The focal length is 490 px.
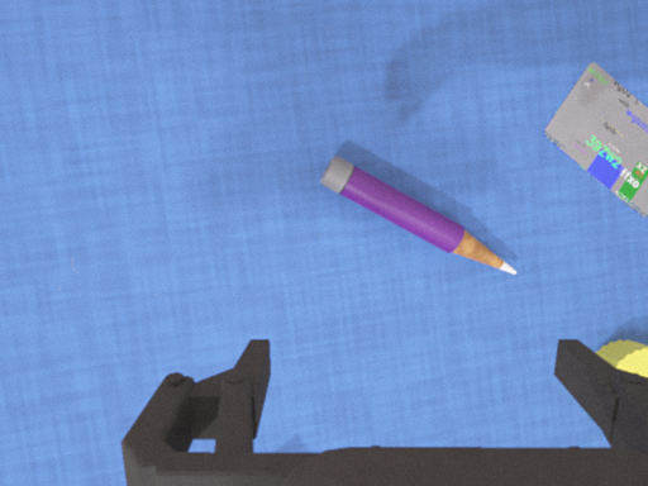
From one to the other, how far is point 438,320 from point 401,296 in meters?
0.027

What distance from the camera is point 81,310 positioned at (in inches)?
10.07

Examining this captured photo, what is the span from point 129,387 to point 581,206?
0.279m

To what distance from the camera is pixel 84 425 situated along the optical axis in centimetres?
25.9

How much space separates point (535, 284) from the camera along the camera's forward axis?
29.2 cm

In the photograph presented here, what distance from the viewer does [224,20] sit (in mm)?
259

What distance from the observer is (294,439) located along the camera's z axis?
0.275 metres

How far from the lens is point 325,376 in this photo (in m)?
0.276

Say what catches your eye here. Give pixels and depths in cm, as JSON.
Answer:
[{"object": "card", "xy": [605, 136], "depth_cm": 29.3}, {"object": "marker", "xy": [406, 211], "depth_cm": 26.1}]

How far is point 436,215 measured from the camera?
26.5 centimetres

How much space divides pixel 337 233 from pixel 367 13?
0.123 metres

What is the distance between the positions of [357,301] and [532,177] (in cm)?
12.7

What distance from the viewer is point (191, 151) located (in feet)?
0.853

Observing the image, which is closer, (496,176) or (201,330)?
(201,330)

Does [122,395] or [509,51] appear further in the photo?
[509,51]

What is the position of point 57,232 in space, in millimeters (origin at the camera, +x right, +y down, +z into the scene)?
(-137, -6, 252)

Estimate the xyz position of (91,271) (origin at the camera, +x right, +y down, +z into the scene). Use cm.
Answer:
(-12.1, 1.5, 25.6)

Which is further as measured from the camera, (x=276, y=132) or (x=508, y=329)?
(x=508, y=329)
